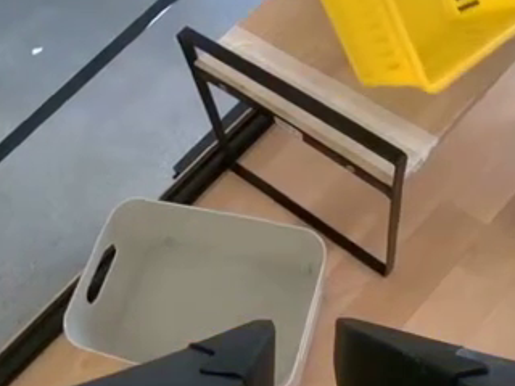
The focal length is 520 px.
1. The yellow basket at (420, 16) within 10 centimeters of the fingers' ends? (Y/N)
N
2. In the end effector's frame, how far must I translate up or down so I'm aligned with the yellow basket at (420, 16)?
up 9.3 centimeters
